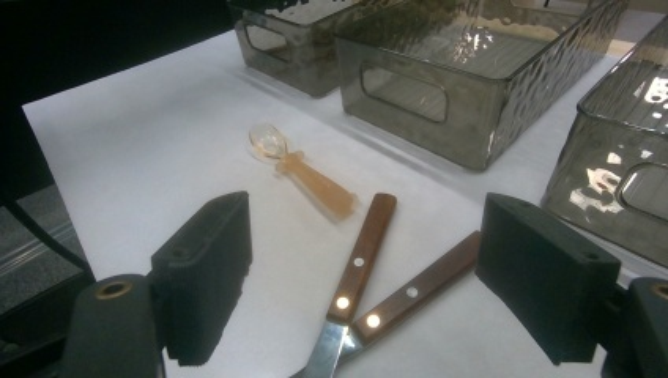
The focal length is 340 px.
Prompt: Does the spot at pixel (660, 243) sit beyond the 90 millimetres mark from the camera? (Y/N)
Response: Y

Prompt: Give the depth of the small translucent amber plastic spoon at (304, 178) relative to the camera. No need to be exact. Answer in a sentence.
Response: The small translucent amber plastic spoon at (304, 178) sits about 274 millimetres away.

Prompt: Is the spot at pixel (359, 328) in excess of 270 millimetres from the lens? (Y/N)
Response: N

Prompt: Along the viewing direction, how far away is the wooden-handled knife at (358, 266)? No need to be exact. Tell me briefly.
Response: Approximately 200 millimetres.

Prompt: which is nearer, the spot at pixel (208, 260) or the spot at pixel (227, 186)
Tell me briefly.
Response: Looks like the spot at pixel (208, 260).

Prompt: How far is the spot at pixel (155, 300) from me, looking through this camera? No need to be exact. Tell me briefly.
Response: Looks like 63 millimetres.

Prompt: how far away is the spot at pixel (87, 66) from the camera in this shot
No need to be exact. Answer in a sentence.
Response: That's 1057 millimetres.

